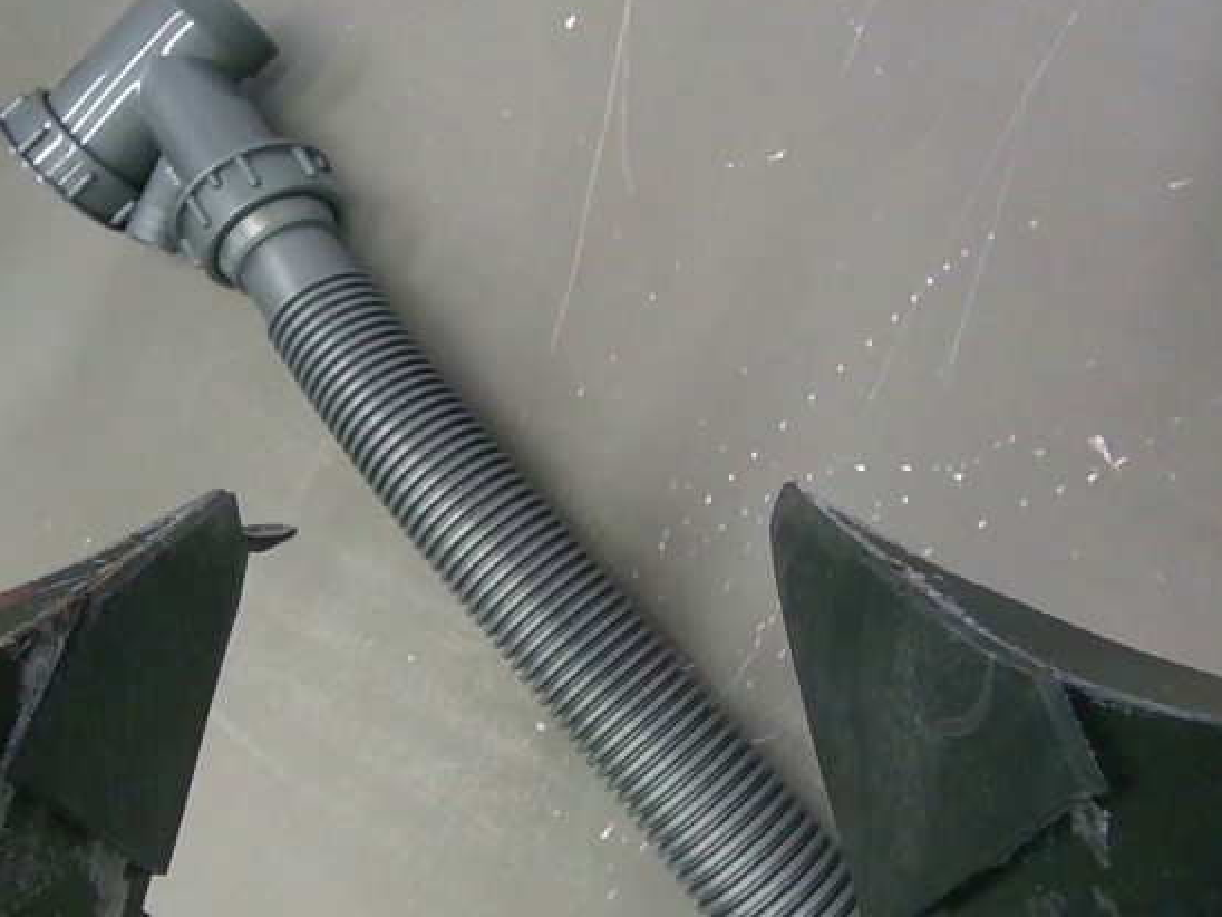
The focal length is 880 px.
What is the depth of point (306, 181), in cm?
33.5
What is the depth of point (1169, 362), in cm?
30.6
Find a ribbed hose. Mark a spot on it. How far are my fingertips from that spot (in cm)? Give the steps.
Where the fingertips would meet: at (510, 507), depth ≈ 14.9 cm
Ribbed hose: at (734, 833), depth ≈ 25.3 cm
Ahead = object depth - fingertip depth = 25.3 - 14.9 = 10.4 cm
Right of the fingertips ≈ 6.3 cm
Down from the fingertips ≈ 10.9 cm
Straight-line distance = √(ahead² + right² + down²) = √(10.4² + 6.3² + 10.9²) = 16.3 cm
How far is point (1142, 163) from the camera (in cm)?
32.6
